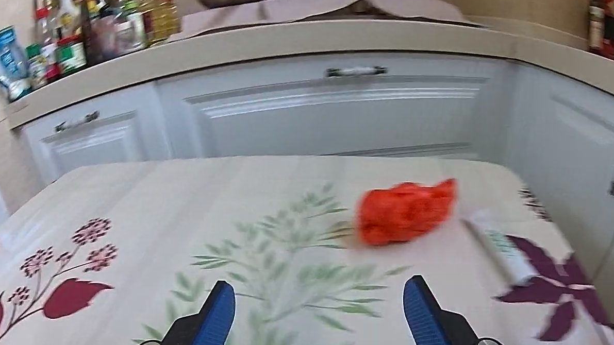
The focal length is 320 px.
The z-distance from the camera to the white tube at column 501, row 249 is 22.7 cm.
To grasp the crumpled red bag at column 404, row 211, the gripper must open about 4.9 cm.
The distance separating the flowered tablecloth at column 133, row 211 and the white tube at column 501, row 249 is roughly 39.1 cm.
